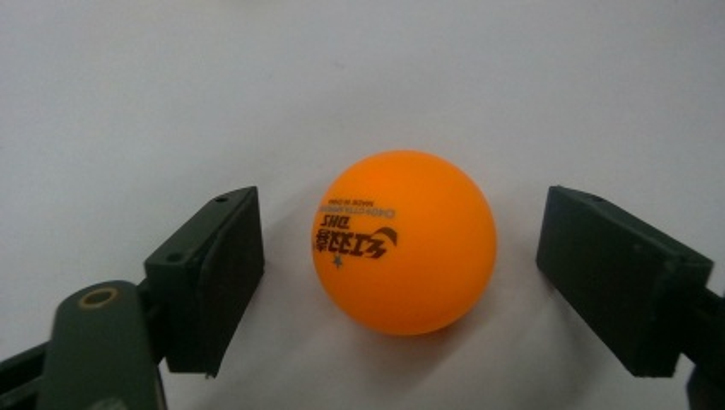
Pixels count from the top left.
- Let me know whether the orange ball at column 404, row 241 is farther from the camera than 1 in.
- yes
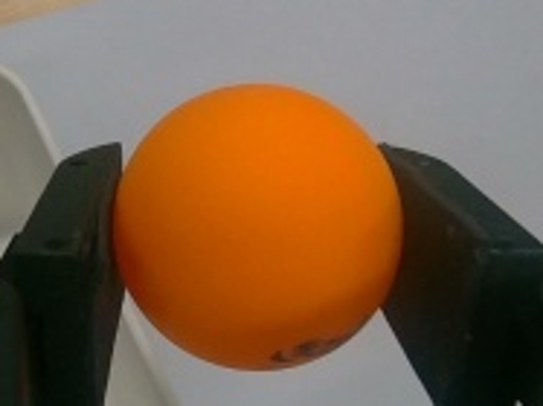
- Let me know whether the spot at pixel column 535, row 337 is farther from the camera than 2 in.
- yes
